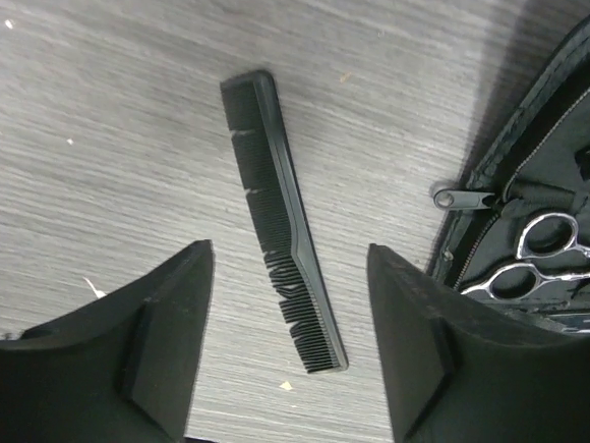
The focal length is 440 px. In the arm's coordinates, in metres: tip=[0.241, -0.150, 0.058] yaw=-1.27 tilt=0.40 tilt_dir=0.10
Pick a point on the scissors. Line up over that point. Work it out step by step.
Scissors: pixel (525, 255)
Spot straight below the gripper: (278, 190)
Offset right in the image ~ 0.113 m
Offset up in the image ~ -0.031 m
Image right, in the arm's axes = (cos(yaw), sin(yaw)) = (cos(-1.27), sin(-1.27)) = (0.296, -0.955)
Image up, in the arm's axes = (-sin(yaw), cos(yaw)) = (0.955, 0.296)
Move = offset right * image right + offset up * image up = 0.113 * (0.296, -0.955) + (-0.031) * (0.955, 0.296) = (0.004, -0.117) m
Goal = tip + move = (0.241, -0.150) + (0.004, -0.117) = (0.245, -0.267) m
Distance to move = sqrt(0.004**2 + (-0.117)**2) = 0.117 m
Lined up before moving (within 0.02 m)? 0.117 >= 0.02, so no
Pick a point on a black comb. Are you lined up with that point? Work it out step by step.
Black comb: pixel (252, 109)
Spot straight below the gripper: (278, 190)
Offset right in the image ~ -0.010 m
Offset up in the image ~ 0.036 m
Image right, in the arm's axes = (cos(yaw), sin(yaw)) = (cos(-1.27), sin(-1.27)) = (0.296, -0.955)
Image up, in the arm's axes = (-sin(yaw), cos(yaw)) = (0.955, 0.296)
Move = offset right * image right + offset up * image up = -0.010 * (0.296, -0.955) + 0.036 * (0.955, 0.296) = (0.031, 0.020) m
Goal = tip + move = (0.241, -0.150) + (0.031, 0.020) = (0.272, -0.130) m
Distance to move = sqrt(0.031**2 + 0.020**2) = 0.037 m
Lined up (within 0.02 m)? 0.037 >= 0.02, so no
